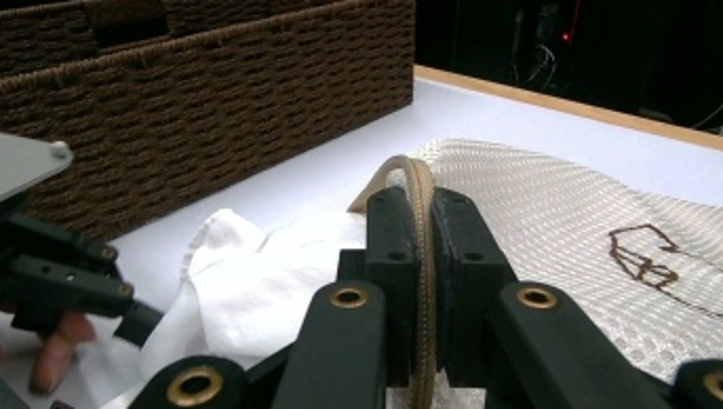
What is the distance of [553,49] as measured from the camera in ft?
5.824

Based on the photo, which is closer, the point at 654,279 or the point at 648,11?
the point at 654,279

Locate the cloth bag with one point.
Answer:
(584,218)

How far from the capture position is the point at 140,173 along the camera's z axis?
0.328m

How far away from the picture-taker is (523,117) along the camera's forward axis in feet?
1.487

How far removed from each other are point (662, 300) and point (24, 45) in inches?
22.86

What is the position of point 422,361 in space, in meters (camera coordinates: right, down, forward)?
(0.012, 0.030, 0.087)

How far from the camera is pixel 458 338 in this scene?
7.9 cm

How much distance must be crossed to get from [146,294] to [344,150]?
0.678 feet

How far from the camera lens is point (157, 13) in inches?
20.87

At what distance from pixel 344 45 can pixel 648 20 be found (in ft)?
4.607

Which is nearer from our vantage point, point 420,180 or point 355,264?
point 355,264

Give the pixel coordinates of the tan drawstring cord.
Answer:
[416,182]

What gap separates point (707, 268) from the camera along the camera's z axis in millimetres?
252

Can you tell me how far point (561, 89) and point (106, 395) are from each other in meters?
1.824

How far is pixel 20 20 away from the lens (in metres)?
0.455

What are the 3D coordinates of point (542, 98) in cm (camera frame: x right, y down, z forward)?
(20.3, -11.9, 50.6)

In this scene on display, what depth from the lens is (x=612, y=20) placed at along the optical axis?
4.974 feet

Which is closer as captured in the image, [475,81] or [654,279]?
[654,279]
